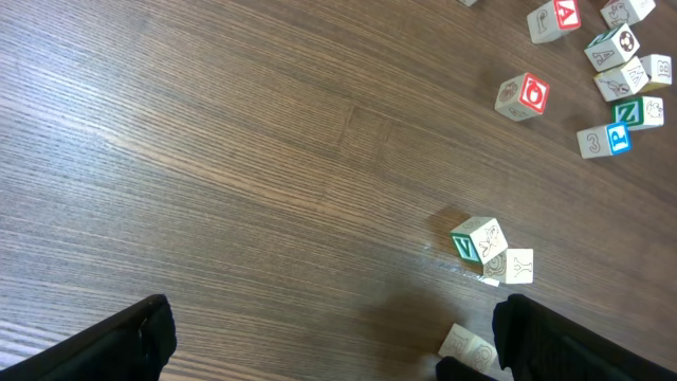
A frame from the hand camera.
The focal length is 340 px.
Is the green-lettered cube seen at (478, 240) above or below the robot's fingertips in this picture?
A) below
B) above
B
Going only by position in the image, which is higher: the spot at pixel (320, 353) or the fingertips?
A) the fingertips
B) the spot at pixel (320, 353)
A
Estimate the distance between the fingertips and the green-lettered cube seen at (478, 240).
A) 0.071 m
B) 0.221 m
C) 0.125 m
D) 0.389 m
B
